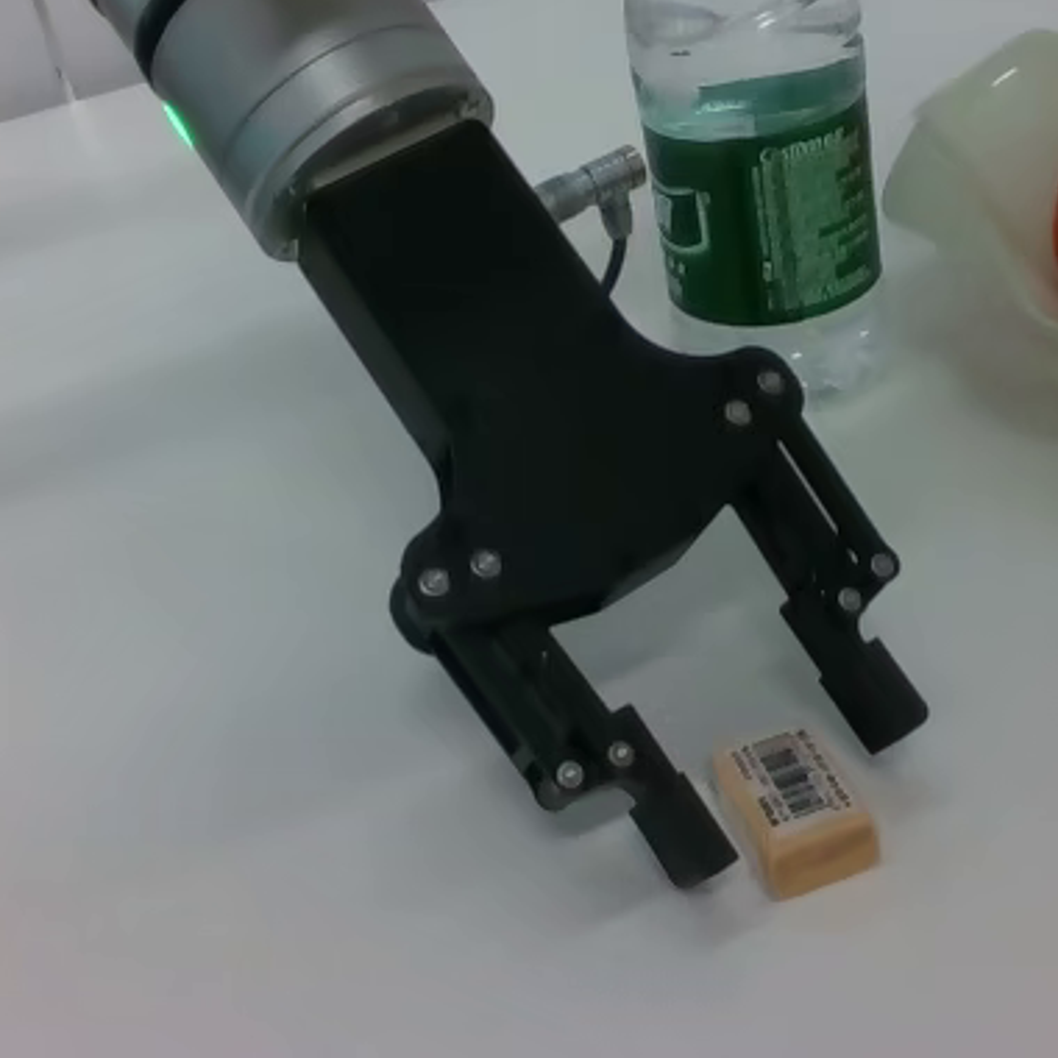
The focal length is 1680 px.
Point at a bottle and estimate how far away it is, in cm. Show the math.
Location: (758, 109)
Edges: (630, 68), (863, 49)
Size in the image = √((863 − 630)² + (68 − 49)²) = 234 px
True size ≈ 5.8 cm
Distance from the camera = focal length × true size / size in the image = 1680 × 5.8 / 234 = 41.6 cm
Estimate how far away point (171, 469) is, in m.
0.485
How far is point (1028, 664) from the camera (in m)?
0.354
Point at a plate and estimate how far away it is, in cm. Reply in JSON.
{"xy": [1000, 140], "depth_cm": 49.1}
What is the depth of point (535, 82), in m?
0.733
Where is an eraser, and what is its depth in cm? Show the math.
Location: (792, 808)
Edges: (758, 737), (833, 883)
Size in the image = √((833 − 758)² + (883 − 737)²) = 164 px
True size ≈ 3.1 cm
Distance from the camera = focal length × true size / size in the image = 1680 × 3.1 / 164 = 31.8 cm
